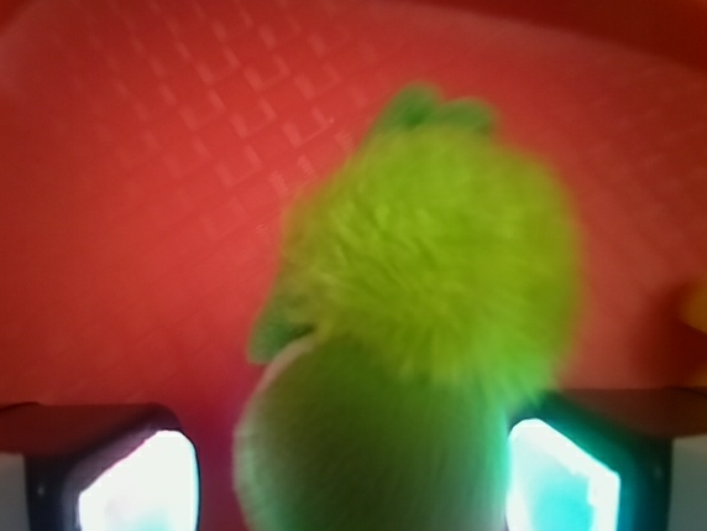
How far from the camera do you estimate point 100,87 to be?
0.301 ft

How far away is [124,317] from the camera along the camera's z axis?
0.081 meters

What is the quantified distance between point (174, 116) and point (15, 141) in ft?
0.129

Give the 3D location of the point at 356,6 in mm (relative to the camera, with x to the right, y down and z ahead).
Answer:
(1, -62, 97)

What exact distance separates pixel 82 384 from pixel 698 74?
0.516 feet

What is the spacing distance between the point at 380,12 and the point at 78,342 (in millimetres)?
101

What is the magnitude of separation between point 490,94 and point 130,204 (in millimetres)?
84

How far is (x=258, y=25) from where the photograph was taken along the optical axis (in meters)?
0.096

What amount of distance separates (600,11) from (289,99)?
3.00 inches

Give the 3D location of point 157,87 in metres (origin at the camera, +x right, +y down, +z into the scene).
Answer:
(-0.046, -0.042, 0.093)

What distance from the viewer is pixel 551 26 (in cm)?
9.6

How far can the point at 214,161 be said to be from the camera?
0.295 ft

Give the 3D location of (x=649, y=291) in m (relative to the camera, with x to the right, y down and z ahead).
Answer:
(0.062, 0.005, 0.085)

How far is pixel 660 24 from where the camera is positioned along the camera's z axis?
0.093 meters

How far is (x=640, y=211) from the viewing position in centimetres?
8.9

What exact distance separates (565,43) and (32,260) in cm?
13.2

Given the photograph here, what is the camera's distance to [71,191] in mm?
86

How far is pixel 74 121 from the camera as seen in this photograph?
0.090m
